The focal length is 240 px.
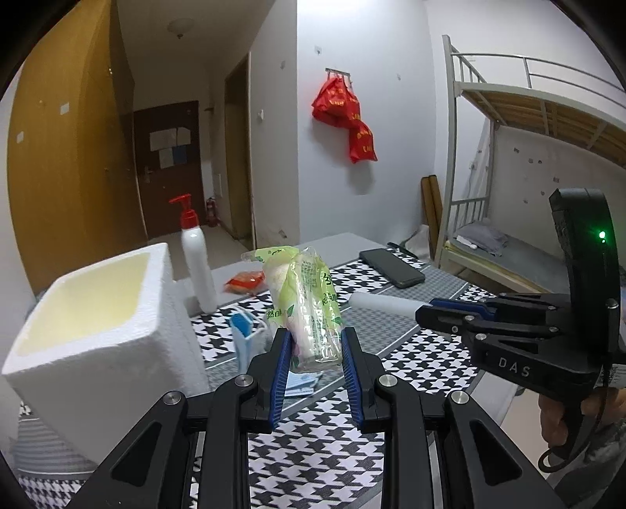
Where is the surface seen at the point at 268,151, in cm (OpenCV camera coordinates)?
(-33.7, -88.6, 158.9)

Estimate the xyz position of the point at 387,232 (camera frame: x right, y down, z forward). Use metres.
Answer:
(0.632, -0.352, 2.028)

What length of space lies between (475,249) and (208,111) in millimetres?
3707

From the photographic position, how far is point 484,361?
0.343 feet

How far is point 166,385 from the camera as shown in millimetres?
122

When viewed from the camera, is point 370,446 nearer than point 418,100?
Yes

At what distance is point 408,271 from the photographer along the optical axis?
48.4 cm

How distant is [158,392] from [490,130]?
2511mm

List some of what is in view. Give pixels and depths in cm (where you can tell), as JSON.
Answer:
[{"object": "open white foam box", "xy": [90, 313]}, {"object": "green tissue pack", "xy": [307, 305], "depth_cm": 12.7}, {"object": "bunk bed", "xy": [554, 118]}]

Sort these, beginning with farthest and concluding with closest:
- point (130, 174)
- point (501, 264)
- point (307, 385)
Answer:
point (130, 174) → point (501, 264) → point (307, 385)

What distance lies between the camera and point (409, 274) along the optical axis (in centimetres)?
47.6

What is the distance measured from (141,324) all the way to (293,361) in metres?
0.092

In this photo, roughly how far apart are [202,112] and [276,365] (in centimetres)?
406.5

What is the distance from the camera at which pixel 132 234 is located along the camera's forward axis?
2.077m

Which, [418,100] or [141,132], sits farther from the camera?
[141,132]

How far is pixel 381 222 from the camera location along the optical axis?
193.6 cm

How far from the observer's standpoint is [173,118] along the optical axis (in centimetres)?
260.3

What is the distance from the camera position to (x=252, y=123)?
170.1 cm
